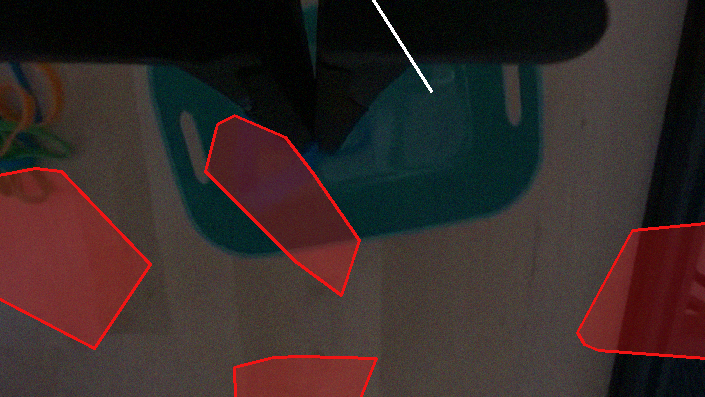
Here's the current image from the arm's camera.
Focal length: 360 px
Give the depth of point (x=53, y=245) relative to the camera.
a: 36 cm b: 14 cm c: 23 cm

c

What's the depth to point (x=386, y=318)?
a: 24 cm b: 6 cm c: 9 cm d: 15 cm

a

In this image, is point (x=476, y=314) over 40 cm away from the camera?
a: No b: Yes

a

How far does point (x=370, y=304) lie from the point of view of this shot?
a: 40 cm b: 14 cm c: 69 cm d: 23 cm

d

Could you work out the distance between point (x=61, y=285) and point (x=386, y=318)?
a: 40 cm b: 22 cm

b

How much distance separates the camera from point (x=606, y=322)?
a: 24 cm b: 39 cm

a

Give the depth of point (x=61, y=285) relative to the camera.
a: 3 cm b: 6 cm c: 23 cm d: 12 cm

c

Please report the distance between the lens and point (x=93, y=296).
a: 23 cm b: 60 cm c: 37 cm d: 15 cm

a

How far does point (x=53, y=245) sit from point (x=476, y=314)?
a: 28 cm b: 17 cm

a

